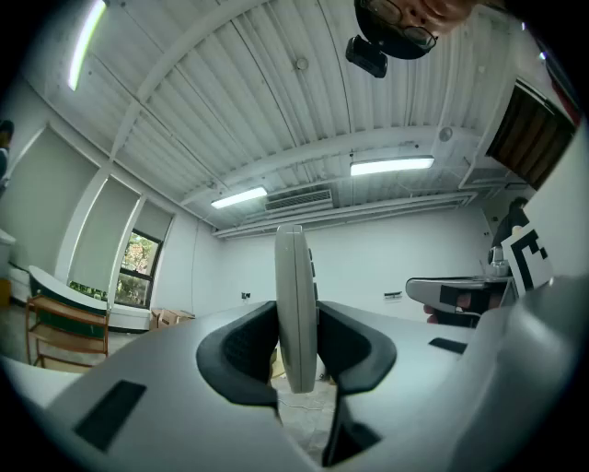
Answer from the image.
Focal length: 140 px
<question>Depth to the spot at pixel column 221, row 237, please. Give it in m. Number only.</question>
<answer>4.24</answer>
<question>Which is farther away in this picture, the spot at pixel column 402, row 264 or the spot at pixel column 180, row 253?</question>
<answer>spot at pixel column 180, row 253</answer>
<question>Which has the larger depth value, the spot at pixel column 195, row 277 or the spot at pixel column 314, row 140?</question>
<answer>spot at pixel column 195, row 277</answer>
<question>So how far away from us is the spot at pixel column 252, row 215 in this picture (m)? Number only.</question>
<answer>3.78</answer>
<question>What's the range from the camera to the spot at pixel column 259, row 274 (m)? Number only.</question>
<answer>3.58</answer>
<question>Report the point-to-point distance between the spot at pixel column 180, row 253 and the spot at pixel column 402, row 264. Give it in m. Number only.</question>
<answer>5.36</answer>
